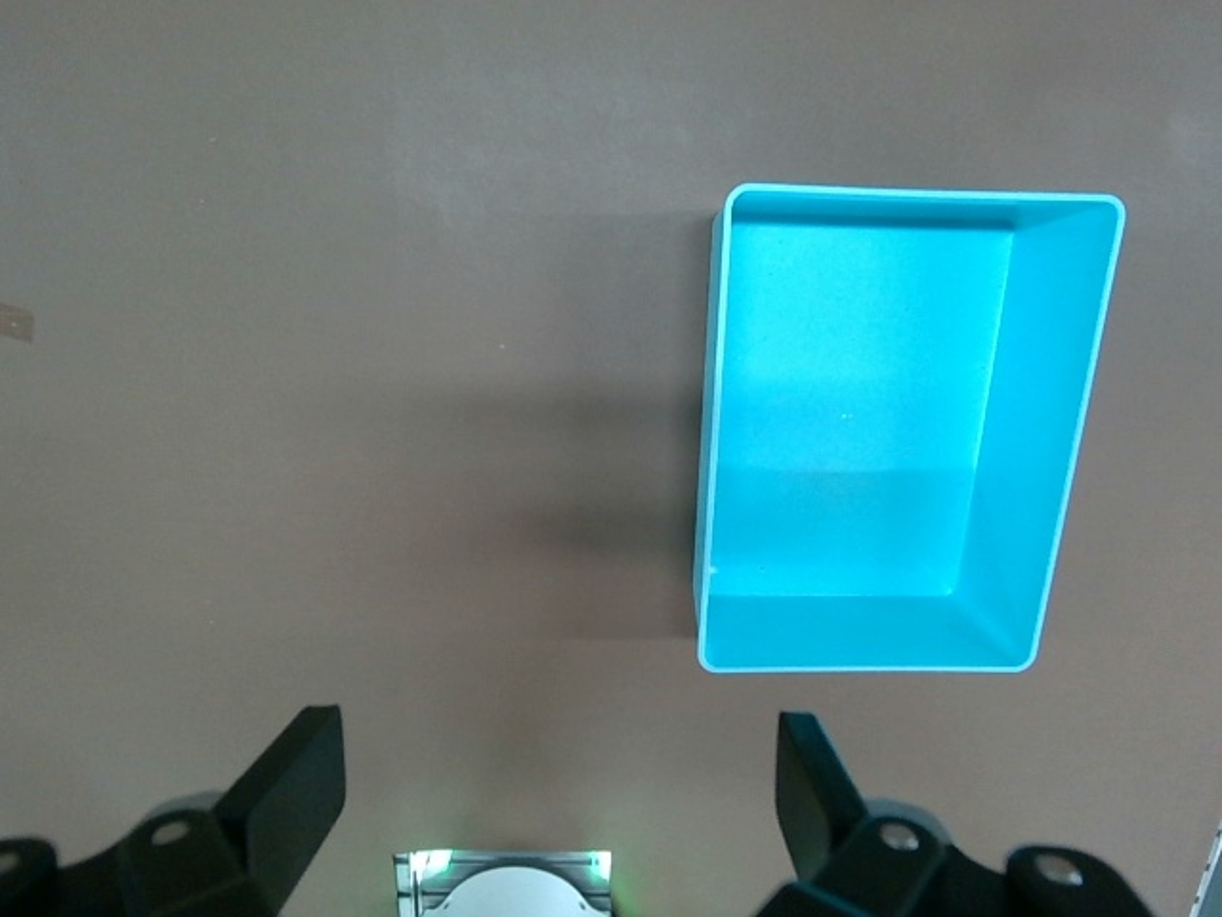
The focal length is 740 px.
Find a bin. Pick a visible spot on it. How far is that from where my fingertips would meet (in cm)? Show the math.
Where the fingertips would meet: at (567, 730), depth ≈ 16.4 cm
Bin: at (1060, 423), depth ≈ 48.6 cm
Forward = object depth − fingertip depth = 48.6 − 16.4 = 32.2 cm
Right of the fingertips ≈ 30.5 cm
Down from the fingertips ≈ -8.5 cm
Straight-line distance = √(forward² + right² + down²) = √(32.2² + 30.5² + (-8.5)²) = 45.2 cm
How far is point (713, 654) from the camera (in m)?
0.524
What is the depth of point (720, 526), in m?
0.589
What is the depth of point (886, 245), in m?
0.532
